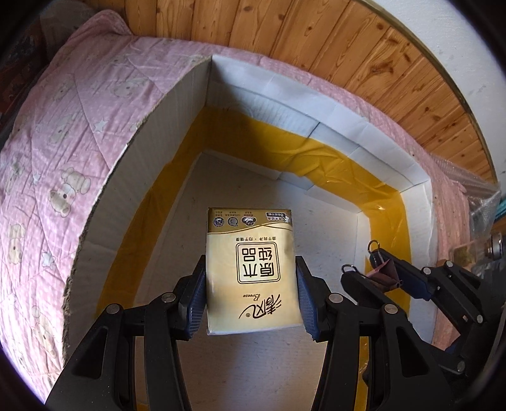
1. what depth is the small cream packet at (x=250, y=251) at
10.3 cm
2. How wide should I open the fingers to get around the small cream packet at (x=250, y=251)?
4.8 cm
